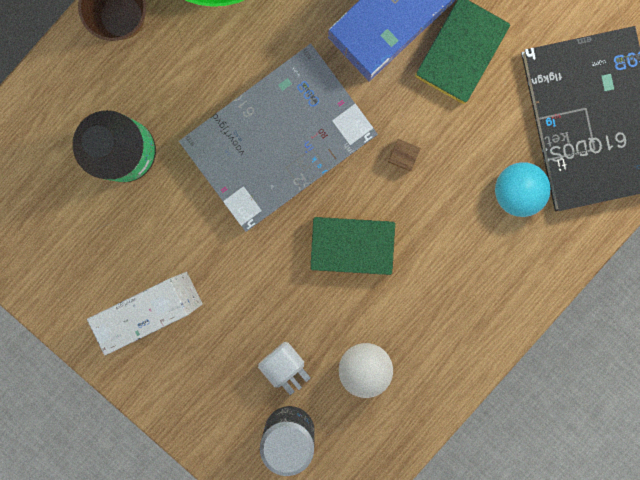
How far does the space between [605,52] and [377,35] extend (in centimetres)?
24.3

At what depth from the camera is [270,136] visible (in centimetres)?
160.3

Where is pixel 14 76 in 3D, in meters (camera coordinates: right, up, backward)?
(-0.322, 0.173, -1.627)

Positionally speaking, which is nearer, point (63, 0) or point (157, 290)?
point (157, 290)

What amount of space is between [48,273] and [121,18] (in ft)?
0.92

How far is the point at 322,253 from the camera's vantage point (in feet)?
5.26

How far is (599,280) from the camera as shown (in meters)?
2.55

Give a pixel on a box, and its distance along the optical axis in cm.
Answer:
(144, 313), 144.5 cm

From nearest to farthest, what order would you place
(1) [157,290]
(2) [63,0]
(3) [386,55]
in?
(1) [157,290]
(3) [386,55]
(2) [63,0]

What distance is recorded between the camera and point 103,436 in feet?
8.38

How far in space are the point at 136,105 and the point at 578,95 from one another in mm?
463

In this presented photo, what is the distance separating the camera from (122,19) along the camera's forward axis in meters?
1.62

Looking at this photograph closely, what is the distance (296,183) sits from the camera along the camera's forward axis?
1604mm

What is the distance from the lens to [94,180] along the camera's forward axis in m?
1.63

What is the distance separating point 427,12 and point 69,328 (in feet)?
1.64

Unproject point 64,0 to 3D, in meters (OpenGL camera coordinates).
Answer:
(-0.337, 0.316, -2.036)

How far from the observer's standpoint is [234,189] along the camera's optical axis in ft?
5.26

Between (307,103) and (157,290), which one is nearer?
(157,290)
